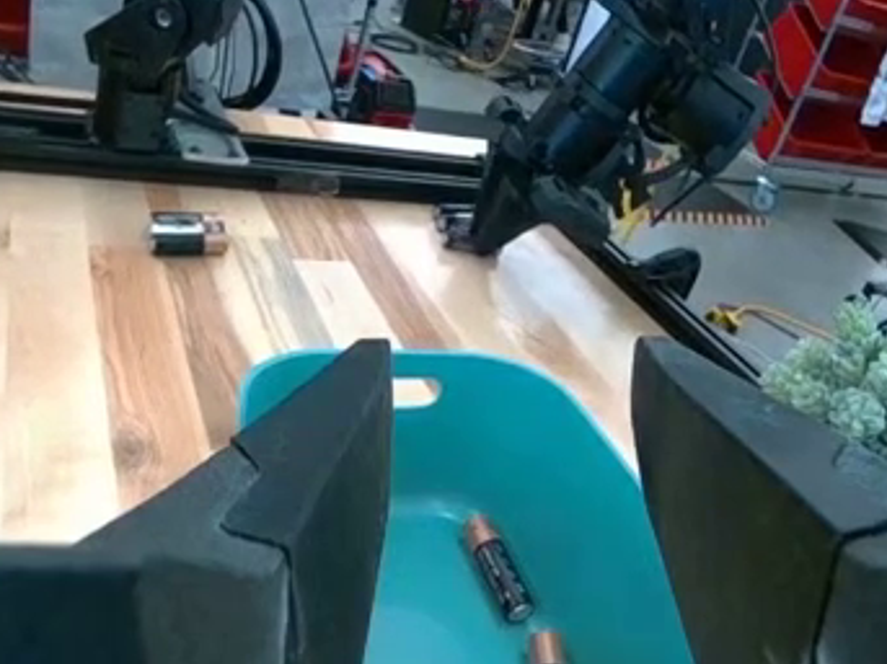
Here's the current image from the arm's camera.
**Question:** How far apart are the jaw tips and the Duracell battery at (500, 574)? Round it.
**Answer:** Distance is 27 cm.

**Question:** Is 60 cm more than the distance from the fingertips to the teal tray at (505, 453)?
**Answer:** Yes.

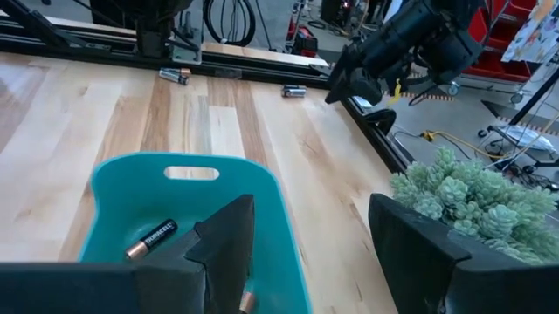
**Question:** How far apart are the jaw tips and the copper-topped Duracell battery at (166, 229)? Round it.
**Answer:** Distance is 19 cm.

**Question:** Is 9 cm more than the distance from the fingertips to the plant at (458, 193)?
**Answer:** No.

